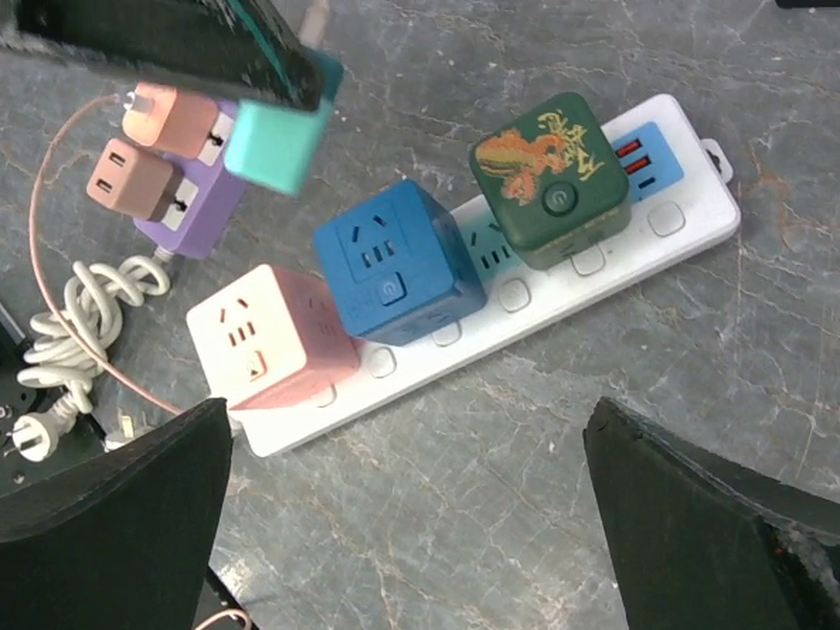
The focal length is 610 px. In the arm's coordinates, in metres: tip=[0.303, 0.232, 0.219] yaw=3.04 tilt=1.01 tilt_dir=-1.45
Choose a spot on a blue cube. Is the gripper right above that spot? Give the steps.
Blue cube: pixel (398, 269)
Where the gripper would land: (536, 400)
Offset right in the picture ≈ -0.048 m
Offset up in the picture ≈ 0.060 m
Picture right, in the arm's axes = (cos(yaw), sin(yaw)) = (cos(3.04), sin(3.04)) = (-0.995, 0.101)
Picture up, in the arm's axes = (-sin(yaw), cos(yaw)) = (-0.101, -0.995)
Move = offset right × picture right + offset up × picture up = -0.048 × (-0.995, 0.101) + 0.060 × (-0.101, -0.995) = (0.042, -0.065) m
Target = tip + move = (0.303, 0.232) + (0.042, -0.065) = (0.345, 0.167) m
Length of the move = √(0.042² + (-0.065)²) = 0.077 m
Lined up (within 0.02 m)? 0.077 ≥ 0.02, so no
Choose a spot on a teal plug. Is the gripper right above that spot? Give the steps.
Teal plug: pixel (278, 133)
Where the gripper would land: (536, 400)
Offset right in the picture ≈ -0.049 m
Offset up in the picture ≈ 0.084 m
Picture right, in the arm's axes = (cos(yaw), sin(yaw)) = (cos(3.04), sin(3.04)) = (-0.995, 0.101)
Picture up, in the arm's axes = (-sin(yaw), cos(yaw)) = (-0.101, -0.995)
Move = offset right × picture right + offset up × picture up = -0.049 × (-0.995, 0.101) + 0.084 × (-0.101, -0.995) = (0.040, -0.089) m
Target = tip + move = (0.303, 0.232) + (0.040, -0.089) = (0.343, 0.143) m
Length of the move = √(0.040² + (-0.089)²) = 0.098 m
Lined up (within 0.02 m)? 0.098 ≥ 0.02, so no
